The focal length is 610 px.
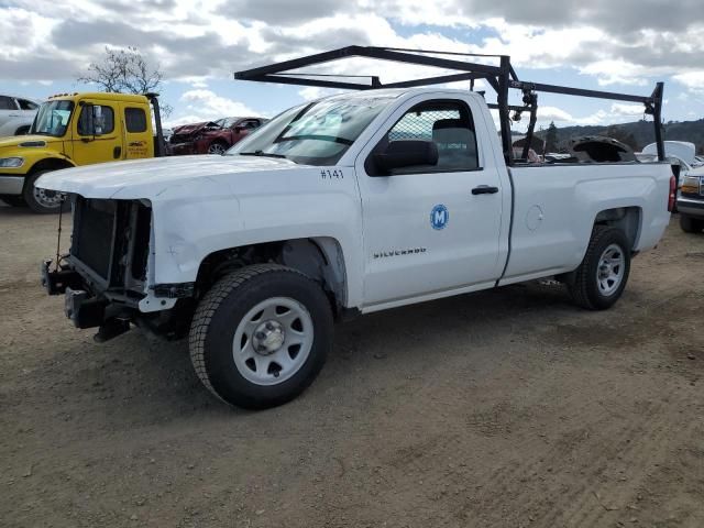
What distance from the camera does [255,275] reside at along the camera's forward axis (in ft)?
11.1

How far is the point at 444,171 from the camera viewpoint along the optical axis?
424 cm

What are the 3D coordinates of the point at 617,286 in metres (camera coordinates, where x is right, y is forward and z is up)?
(2.50, 5.78, -0.21)

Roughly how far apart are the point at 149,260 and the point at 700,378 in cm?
358

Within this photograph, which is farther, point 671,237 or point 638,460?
point 671,237

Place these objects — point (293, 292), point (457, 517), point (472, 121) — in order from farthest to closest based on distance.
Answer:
point (472, 121) → point (293, 292) → point (457, 517)

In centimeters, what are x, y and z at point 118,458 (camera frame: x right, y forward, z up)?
(-117, 307, -97)

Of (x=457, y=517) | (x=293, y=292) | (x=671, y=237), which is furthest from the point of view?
(x=671, y=237)

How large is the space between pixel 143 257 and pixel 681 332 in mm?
4288

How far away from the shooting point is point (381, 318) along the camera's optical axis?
17.5ft

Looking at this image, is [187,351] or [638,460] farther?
[187,351]

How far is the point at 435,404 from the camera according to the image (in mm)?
3682

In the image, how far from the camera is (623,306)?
5922 millimetres

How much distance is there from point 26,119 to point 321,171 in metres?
14.9

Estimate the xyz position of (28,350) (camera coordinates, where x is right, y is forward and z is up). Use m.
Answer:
(-2.39, 4.53, -0.64)

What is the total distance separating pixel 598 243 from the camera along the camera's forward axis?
542cm

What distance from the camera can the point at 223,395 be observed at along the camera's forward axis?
336cm

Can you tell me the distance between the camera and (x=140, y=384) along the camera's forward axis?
13.1 ft

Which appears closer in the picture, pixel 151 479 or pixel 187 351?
pixel 151 479

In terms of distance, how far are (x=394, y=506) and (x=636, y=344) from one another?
2947mm

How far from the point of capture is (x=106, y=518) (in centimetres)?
259

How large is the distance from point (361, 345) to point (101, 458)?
2.10m

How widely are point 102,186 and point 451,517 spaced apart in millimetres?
2335
